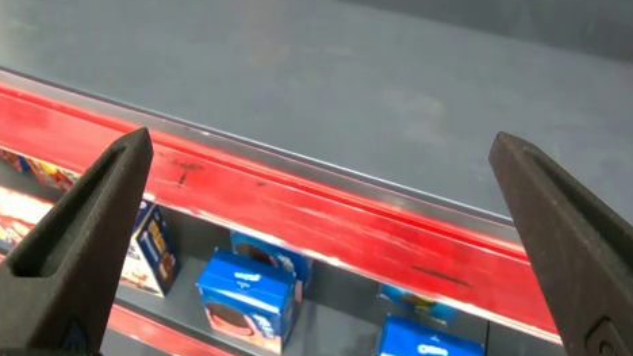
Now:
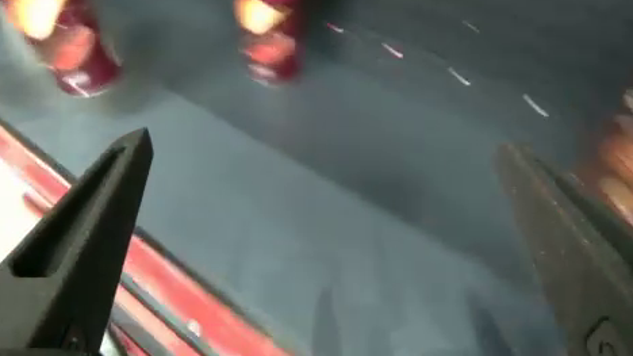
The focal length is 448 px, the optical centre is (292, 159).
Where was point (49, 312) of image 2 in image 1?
on the gripper
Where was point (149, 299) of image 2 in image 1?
hidden
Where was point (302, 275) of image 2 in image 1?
[378, 81]
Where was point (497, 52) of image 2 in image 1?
out of view
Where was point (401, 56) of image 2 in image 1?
out of view
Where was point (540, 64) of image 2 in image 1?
out of view
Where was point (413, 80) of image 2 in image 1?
out of view
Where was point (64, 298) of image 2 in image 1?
on the gripper
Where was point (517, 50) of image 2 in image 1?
out of view
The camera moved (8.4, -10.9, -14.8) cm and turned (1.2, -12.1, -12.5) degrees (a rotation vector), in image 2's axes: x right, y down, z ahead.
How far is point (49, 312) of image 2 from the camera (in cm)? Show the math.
In image 1: it moves with the camera, so can't triangulate
Estimated depth ≈ 7.0 cm
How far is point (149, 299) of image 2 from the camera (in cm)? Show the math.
In image 1: hidden, so can't triangulate
Estimated depth ≈ 37.8 cm
